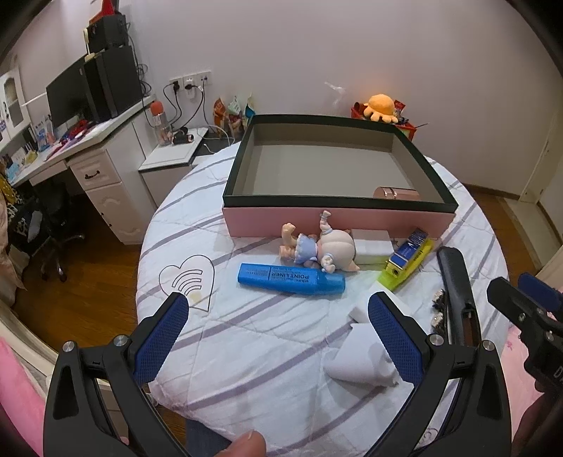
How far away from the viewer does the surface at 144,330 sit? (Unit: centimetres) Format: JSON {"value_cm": 7}
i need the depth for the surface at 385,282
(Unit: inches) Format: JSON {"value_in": 8}
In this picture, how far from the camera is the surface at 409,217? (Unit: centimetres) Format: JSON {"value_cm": 22}
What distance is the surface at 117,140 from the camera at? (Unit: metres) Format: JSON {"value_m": 0.73}
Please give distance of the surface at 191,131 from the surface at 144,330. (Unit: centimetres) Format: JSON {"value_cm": 130}
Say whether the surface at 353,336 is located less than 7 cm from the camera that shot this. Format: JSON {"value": false}
